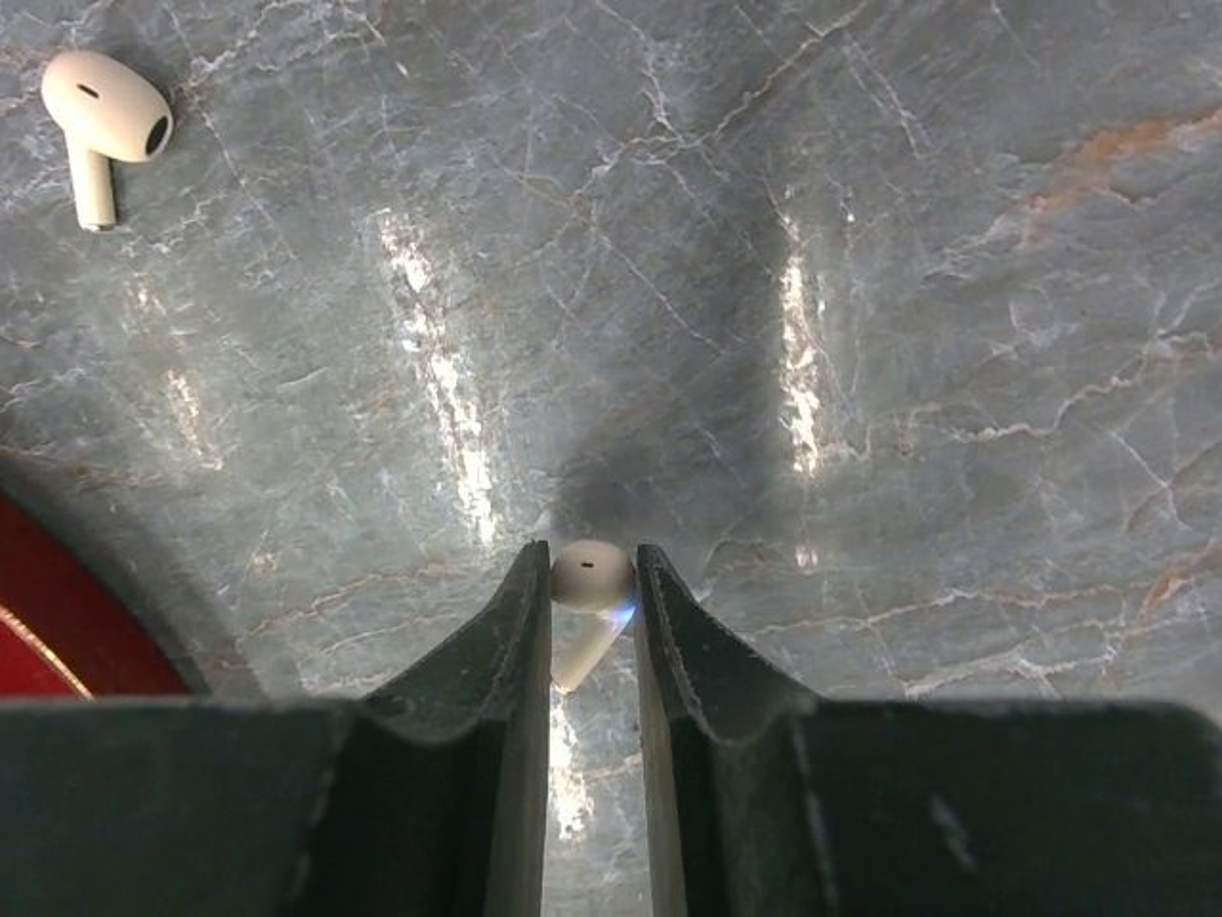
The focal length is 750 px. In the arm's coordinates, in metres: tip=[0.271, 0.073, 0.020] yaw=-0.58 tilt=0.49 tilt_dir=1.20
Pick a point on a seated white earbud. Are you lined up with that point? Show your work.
Seated white earbud: at (592, 572)
Spot straight below the gripper: (597, 564)
Gap right in the image ≈ -0.001 m
Gap up in the image ≈ -0.001 m
Image right, in the arm's axes = (cos(yaw), sin(yaw)) = (cos(-0.58), sin(-0.58)) = (0.836, -0.548)
Image up, in the arm's axes = (-sin(yaw), cos(yaw)) = (0.548, 0.836)
Move = gap right · image right + gap up · image up = -0.001 · (0.836, -0.548) + (-0.001) · (0.548, 0.836) = (-0.001, 0.000) m
New position = tip + move = (0.271, 0.073) + (-0.001, 0.000) = (0.270, 0.073) m
Distance to move = √((-0.001)² + 0.000²) = 0.001 m
Lined up (within 0.02 m)? 0.001 < 0.02, so yes
